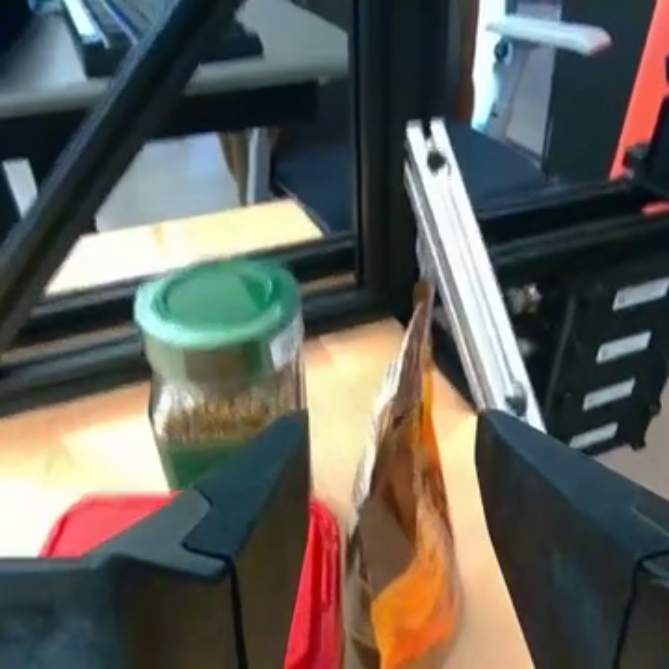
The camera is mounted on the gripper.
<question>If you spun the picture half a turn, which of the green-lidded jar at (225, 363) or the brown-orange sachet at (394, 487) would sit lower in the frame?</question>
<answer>the green-lidded jar</answer>
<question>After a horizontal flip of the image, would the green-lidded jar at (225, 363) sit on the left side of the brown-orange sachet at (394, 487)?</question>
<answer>no</answer>
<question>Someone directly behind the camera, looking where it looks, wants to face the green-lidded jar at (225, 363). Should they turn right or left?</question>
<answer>left</answer>
